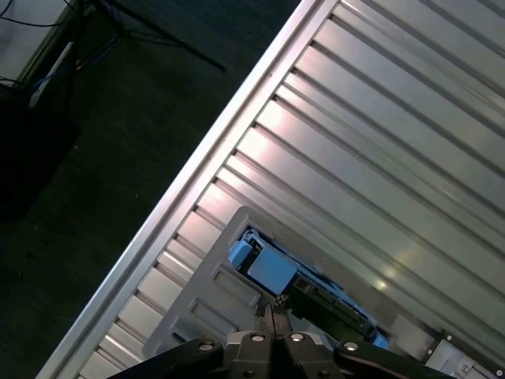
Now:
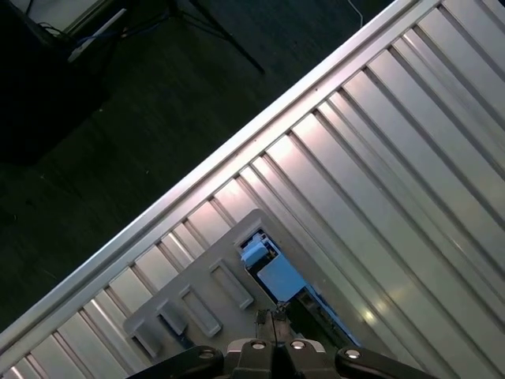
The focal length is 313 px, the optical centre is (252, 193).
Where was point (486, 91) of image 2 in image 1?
[435, 36]
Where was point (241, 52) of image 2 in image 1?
[197, 55]
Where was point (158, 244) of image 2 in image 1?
[156, 265]
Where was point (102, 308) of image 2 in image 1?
[117, 341]
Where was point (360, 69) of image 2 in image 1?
[308, 45]
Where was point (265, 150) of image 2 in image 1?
[236, 147]
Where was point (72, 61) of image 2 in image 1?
[33, 107]
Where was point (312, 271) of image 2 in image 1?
[310, 252]
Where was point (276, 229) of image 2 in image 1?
[266, 221]
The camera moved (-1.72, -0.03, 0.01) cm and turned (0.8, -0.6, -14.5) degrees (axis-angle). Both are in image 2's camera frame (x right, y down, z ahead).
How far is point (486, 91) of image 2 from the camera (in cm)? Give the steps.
In image 1: (435, 36)
Lens distortion: small
Without the rotation = (435, 36) rotated by (-0.8, 0.6, 14.5) degrees = (471, 91)
Parallax in x = 471 - 486 = -15 px
Pixels from centre = 471 - 252 = 219 px
Depth = (focal length · move right - pixels from centre · move ahead) / parallax = (313 · (-1.72) - 219 · 0.01) / (-15) = (-538.36 - 2.19) / (-15) = -540.55 / (-15) = 36.0 cm
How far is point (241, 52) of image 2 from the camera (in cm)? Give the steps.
In image 1: (197, 55)
Lens distortion: small
Without the rotation = (197, 55) rotated by (-0.8, 0.6, 14.5) degrees = (236, 51)
Parallax in x = 236 - 241 = -5 px, too small to triangulate
Estimated depth ≈ 117.7 cm
